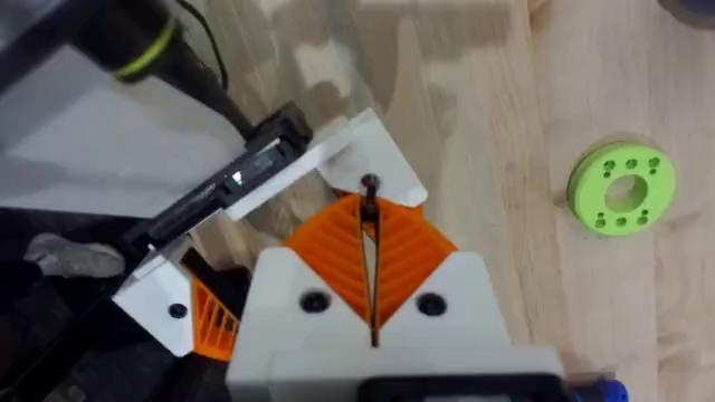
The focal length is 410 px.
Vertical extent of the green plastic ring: 2.3 cm
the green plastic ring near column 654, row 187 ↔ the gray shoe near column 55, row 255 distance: 154.8 cm
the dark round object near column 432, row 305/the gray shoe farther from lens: the gray shoe
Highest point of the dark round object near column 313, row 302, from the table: 28.5 cm
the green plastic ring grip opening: 9.4 cm
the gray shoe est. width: 10.6 cm
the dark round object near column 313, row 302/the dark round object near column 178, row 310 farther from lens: the dark round object near column 178, row 310
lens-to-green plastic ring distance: 36.9 cm
